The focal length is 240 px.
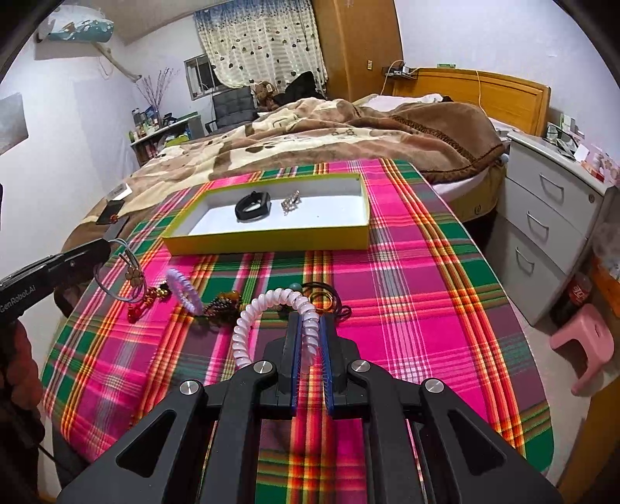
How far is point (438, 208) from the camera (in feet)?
1.021

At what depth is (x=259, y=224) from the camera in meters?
0.334

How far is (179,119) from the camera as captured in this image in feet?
6.653

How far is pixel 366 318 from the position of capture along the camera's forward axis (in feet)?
0.648

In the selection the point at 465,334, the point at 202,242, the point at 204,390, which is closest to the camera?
the point at 204,390

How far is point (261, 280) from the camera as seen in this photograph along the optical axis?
0.252m

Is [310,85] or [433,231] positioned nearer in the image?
[433,231]

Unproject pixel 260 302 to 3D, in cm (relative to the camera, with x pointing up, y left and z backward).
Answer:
(-2.5, 2.8, -13.6)

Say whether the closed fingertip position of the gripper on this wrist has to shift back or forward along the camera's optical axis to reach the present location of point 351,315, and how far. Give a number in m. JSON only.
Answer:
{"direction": "forward", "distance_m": 0.074}

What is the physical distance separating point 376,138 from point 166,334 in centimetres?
94.7

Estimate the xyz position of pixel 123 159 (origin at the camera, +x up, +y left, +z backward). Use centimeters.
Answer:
(99.8, 184.5, -168.0)

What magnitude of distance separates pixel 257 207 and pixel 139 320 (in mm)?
230

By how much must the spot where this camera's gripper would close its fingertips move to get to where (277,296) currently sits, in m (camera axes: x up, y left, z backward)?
(0.015, 0.019, -0.009)

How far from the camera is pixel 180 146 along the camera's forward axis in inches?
52.77

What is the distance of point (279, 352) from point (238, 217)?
297mm

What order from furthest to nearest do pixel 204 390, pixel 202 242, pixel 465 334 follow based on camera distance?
pixel 202 242
pixel 465 334
pixel 204 390

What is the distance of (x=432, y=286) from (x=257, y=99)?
266.6 centimetres

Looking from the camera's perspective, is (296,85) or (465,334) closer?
(465,334)

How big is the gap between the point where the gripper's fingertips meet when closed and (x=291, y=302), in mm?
17

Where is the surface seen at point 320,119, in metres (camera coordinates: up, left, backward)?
(0.774, -0.067, -1.147)

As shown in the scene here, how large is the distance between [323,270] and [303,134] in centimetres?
96.0

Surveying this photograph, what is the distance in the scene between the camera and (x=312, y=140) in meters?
0.842

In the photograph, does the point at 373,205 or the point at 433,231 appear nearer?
the point at 433,231

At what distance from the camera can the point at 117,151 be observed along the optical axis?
5.203ft

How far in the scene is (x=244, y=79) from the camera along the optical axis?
198.4cm

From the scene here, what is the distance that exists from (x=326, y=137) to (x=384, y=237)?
2.647 feet

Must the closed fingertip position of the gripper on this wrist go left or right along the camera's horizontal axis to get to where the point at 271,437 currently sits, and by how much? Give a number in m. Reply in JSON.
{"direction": "left", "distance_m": 0.026}
